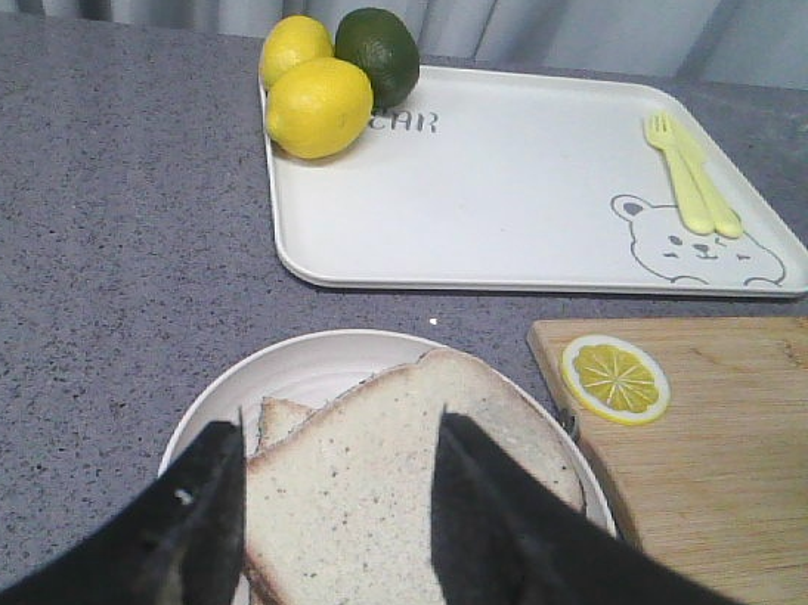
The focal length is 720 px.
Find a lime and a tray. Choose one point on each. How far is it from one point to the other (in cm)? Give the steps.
Lime: at (372, 39), depth ≈ 53.6 cm
Tray: at (504, 180), depth ≈ 53.5 cm
Difference in the image plane ≈ 14.3 cm
Depth difference = 53.6 - 53.5 = 0.1 cm
Straight-line distance = √(difference in the image plane² + depth difference²) = √(14.3² + 0.1²) = 14.3 cm
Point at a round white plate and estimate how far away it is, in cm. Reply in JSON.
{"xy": [307, 371], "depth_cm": 36.9}
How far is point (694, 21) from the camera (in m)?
0.702
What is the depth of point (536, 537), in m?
0.078
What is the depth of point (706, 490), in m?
0.351
